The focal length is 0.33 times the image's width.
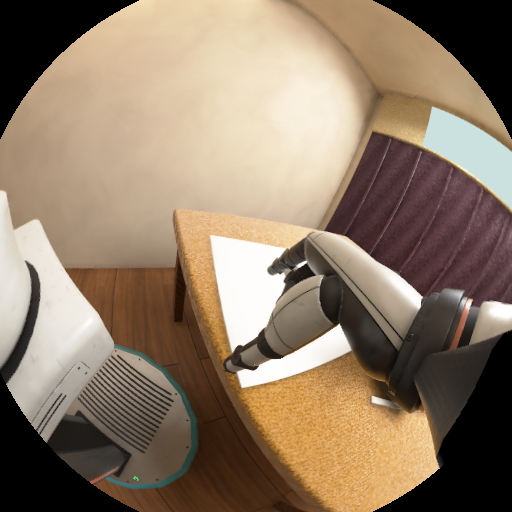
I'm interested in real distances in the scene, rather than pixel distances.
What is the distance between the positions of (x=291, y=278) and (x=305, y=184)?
150.7 centimetres

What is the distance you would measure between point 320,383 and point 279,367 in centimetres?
9.4

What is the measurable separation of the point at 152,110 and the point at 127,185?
0.49 m

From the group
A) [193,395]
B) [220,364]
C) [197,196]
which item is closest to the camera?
[220,364]

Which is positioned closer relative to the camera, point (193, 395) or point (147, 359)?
point (147, 359)

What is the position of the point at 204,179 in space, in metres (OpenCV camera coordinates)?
(-0.350, -0.520, 1.035)

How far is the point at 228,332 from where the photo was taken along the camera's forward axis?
27.3 centimetres

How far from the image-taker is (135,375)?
0.42 m

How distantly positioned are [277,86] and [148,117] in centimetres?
88.1

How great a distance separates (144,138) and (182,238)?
79.2 cm

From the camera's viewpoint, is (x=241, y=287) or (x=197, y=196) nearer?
(x=241, y=287)

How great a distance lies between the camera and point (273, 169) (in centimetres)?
122.8

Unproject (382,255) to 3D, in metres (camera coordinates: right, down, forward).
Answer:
(1.184, -0.005, 1.279)

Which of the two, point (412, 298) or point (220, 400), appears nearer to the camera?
point (412, 298)

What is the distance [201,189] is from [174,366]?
113.1cm

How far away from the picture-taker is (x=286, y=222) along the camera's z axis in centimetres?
168.2

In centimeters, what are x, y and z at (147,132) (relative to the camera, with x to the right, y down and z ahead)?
(-62.8, -71.4, 65.1)

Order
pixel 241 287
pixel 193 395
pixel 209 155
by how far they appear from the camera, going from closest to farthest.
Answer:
pixel 241 287
pixel 193 395
pixel 209 155

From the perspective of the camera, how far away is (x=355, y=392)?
0.23m

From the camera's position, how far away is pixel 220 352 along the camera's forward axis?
0.24 m

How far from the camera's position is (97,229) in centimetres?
80.5

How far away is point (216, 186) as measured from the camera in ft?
3.65

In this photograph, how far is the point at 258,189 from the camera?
1290 mm
